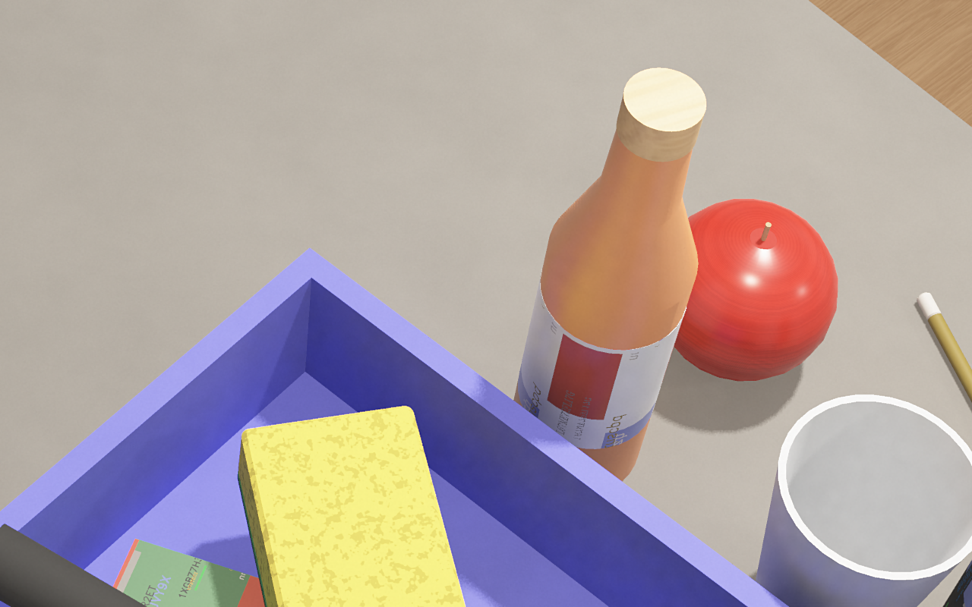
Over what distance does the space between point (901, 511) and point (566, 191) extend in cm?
24.4

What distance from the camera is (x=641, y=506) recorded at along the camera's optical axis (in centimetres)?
82.4

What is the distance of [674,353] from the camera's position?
3.156 ft

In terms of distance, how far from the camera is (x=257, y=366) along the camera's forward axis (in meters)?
0.882

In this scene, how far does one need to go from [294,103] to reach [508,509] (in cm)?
25.7

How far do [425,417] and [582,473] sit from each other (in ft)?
0.277

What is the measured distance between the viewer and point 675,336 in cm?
83.8

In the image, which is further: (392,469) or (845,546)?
(845,546)

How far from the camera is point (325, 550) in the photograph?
797 mm

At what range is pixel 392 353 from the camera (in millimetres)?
866

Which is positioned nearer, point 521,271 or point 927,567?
point 927,567

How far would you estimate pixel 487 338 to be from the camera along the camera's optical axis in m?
0.955

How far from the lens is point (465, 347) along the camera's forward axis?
37.45 inches

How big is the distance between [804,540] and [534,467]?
0.386ft

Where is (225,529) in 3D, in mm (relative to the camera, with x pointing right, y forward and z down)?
(-111, 879, 96)

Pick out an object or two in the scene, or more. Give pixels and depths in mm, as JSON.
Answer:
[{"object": "bottle", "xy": [617, 280], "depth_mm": 791}]

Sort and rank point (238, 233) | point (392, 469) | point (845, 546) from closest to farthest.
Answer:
point (392, 469)
point (845, 546)
point (238, 233)

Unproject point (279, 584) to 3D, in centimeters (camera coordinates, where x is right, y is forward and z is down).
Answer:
(-7.8, 78.6, 10.7)
